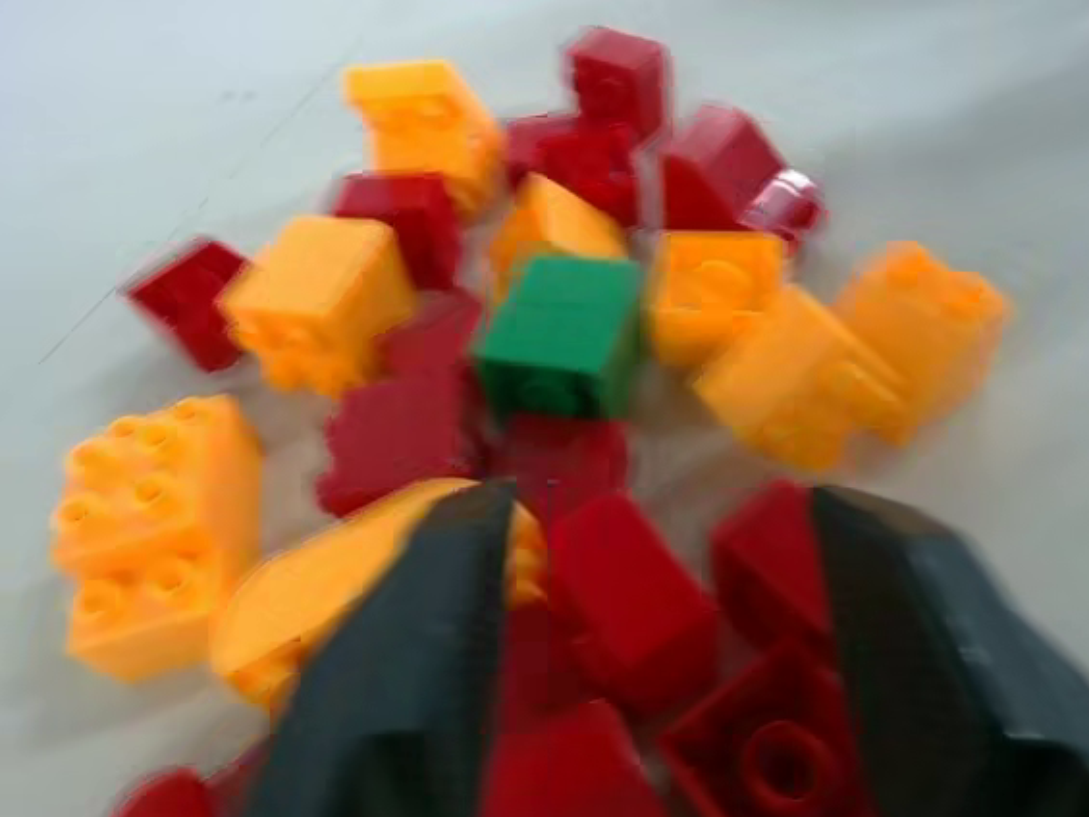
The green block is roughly 0.03 m across.
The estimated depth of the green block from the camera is 0.16 m.
